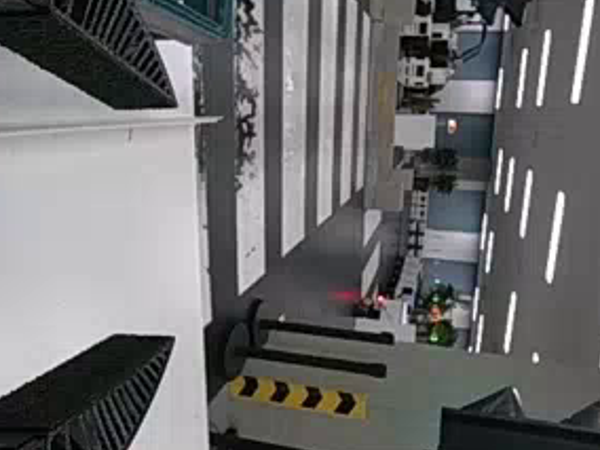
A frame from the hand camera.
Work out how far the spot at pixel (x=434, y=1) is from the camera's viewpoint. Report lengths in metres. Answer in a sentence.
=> It's roughly 8.34 m from the lens.
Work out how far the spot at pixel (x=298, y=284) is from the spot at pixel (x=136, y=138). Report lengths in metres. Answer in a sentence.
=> That's roughly 3.36 m.
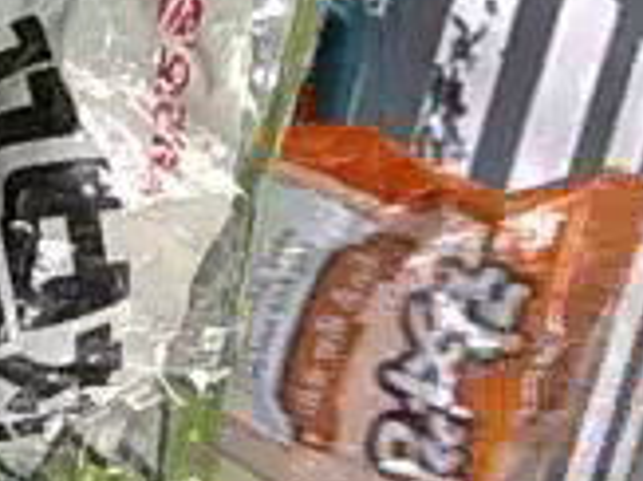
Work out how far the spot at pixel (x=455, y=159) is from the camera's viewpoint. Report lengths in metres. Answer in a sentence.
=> It's roughly 2.60 m from the lens.
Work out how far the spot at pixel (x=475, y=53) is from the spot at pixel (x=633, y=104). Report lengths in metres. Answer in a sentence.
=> That's roughly 1.62 m.
